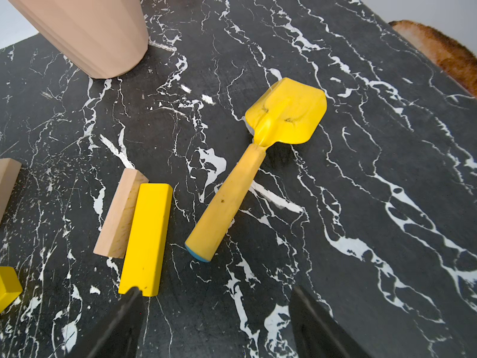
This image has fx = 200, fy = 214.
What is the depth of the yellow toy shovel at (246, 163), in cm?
19.3
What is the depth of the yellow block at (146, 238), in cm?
17.8
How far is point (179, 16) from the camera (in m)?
0.308
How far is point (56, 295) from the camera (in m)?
0.185
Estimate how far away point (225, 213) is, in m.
0.162
